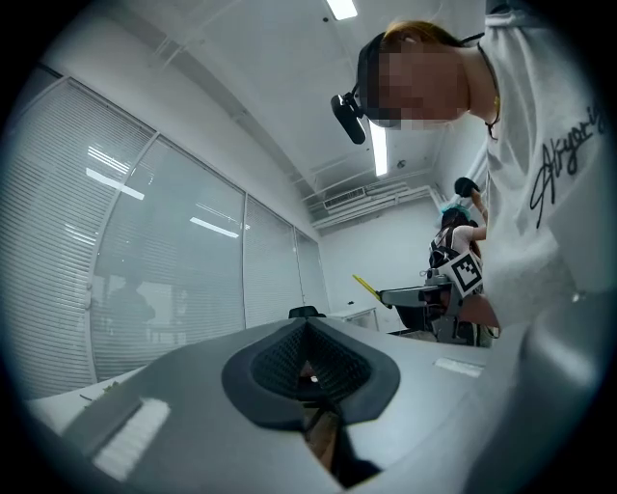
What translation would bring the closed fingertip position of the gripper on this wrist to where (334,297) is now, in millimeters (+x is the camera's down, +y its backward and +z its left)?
(1065, -2952, -541)

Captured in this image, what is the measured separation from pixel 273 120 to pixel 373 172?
2.212 metres

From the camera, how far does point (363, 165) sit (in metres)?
2.656

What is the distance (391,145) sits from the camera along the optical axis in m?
2.132

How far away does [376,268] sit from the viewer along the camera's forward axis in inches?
116.81

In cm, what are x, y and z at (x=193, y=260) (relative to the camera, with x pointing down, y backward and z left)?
(9.5, -87.5, 82.3)

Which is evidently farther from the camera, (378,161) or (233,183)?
(378,161)

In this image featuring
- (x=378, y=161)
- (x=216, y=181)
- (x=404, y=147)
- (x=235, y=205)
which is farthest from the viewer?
(x=404, y=147)

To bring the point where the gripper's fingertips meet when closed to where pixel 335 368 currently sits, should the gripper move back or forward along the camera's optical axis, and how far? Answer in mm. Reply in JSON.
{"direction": "back", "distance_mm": 40}

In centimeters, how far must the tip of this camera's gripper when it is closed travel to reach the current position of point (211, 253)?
120.3

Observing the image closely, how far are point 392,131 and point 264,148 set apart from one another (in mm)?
2230

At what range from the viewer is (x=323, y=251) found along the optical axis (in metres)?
3.518

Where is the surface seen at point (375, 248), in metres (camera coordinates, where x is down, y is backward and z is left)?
(0.040, -3.107, -1.498)

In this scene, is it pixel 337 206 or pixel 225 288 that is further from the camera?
pixel 337 206

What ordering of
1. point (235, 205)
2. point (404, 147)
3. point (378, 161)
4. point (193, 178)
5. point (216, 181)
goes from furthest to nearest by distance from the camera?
point (404, 147) → point (378, 161) → point (235, 205) → point (216, 181) → point (193, 178)

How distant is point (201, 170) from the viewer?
3.526 ft

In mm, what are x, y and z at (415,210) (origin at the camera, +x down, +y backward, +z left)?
(-864, -2995, -2548)

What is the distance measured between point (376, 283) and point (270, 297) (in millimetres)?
2315

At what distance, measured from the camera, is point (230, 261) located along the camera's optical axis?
1.180 metres

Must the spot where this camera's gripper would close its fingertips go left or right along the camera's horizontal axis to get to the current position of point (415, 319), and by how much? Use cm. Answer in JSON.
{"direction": "right", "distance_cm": 19.9}

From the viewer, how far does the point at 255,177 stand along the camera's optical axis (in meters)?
1.850

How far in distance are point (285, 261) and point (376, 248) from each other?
2149 mm

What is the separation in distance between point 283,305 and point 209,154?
1.849 meters

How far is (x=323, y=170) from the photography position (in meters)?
2.715

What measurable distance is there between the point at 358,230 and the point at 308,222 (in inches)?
47.09

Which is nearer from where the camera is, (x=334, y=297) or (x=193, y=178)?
(x=193, y=178)

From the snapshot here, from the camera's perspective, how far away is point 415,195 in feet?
8.648
